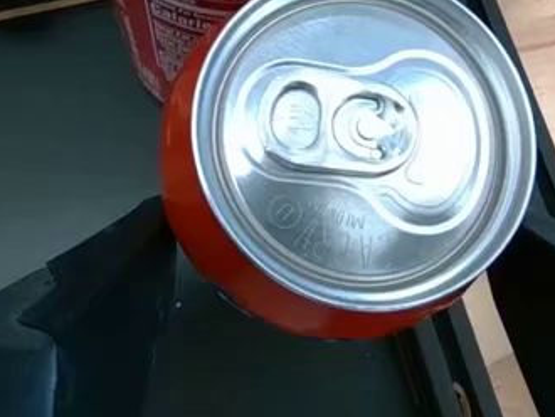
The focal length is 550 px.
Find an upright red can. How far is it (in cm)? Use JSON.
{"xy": [352, 145], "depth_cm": 8.1}
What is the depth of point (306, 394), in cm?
19.1
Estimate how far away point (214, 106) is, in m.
0.081
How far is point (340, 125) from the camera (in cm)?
8.2
